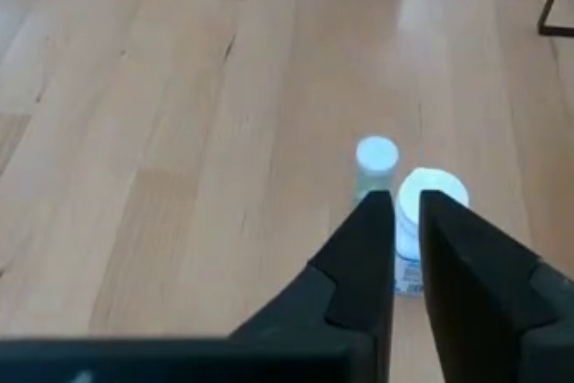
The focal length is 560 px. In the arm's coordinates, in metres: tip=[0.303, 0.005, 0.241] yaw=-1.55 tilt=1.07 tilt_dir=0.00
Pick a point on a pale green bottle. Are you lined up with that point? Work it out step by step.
Pale green bottle: at (376, 166)
Going straight down, the gripper lands: below the picture
Gap right in the picture ≈ 0.005 m
Gap up in the picture ≈ 0.145 m
Picture right, in the arm's axes = (cos(yaw), sin(yaw)) = (cos(-1.55), sin(-1.55)) = (0.021, -1.000)
Picture up, in the arm's axes = (-sin(yaw), cos(yaw)) = (1.000, 0.021)
Move = gap right * picture right + gap up * picture up = 0.005 * (0.021, -1.000) + 0.145 * (1.000, 0.021) = (0.145, -0.002) m
New position = tip + move = (0.303, 0.005) + (0.145, -0.002) = (0.448, 0.003) m
Distance to move = sqrt(0.145^2 + (-0.002)^2) = 0.145 m
Lined up (within 0.02 m)? 0.145 >= 0.02, so no
